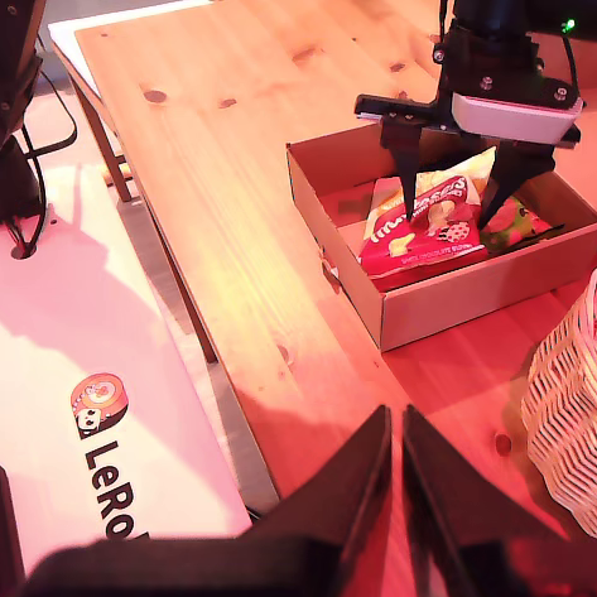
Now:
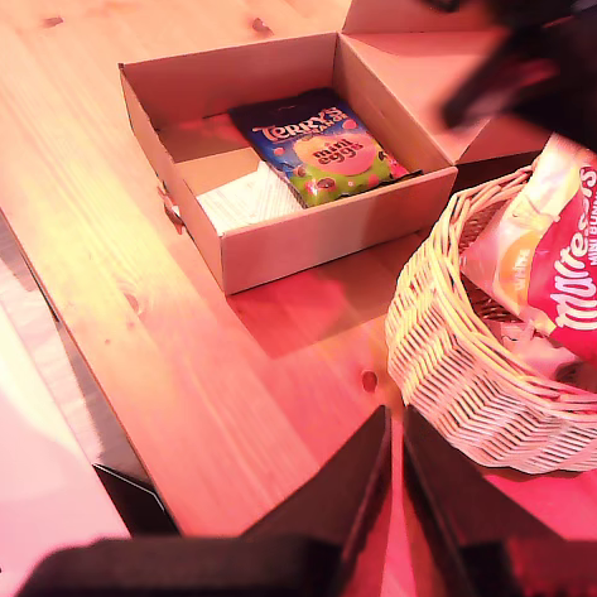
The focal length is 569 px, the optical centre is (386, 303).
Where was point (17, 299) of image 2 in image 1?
[178, 341]
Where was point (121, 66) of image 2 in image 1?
[289, 145]
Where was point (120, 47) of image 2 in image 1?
[282, 122]
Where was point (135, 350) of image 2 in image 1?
[284, 398]
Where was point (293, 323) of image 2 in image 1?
[428, 380]
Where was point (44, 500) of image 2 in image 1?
[200, 534]
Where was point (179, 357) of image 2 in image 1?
[322, 407]
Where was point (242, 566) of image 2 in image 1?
on the gripper
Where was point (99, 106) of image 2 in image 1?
[263, 175]
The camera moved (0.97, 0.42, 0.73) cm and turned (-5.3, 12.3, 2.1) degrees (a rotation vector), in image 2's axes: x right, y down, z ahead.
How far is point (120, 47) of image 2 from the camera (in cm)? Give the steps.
In image 1: (282, 122)
Lens distortion: small
With the camera's turn undone = (282, 122) rotated by (5.3, -12.3, -2.1) degrees = (133, 54)
Disparity in x = 133 − 120 = 13 px
Pixels from centre = 133 − 386 = -253 px
Depth = (focal length × move right − pixels from centre × move ahead) ÷ disparity = (569 × 0.97 − (-253) × 0.73) ÷ 13 = (551.93 − (-184.69)) ÷ 13 = 736.62 ÷ 13 = 56.7 cm
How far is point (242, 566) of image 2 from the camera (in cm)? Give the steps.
In image 1: it moves with the camera, so can't triangulate
Estimated depth ≈ 5.4 cm
